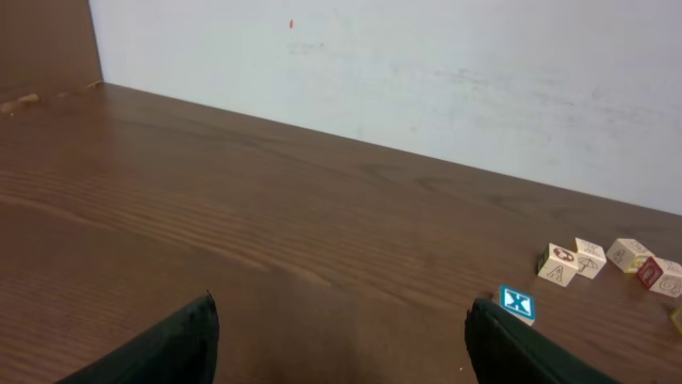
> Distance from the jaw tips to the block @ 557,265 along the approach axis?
About 8.9 in
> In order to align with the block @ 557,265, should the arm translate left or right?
Right
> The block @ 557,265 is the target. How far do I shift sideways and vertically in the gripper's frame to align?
Right by 9.1 in, then down by 6.3 in
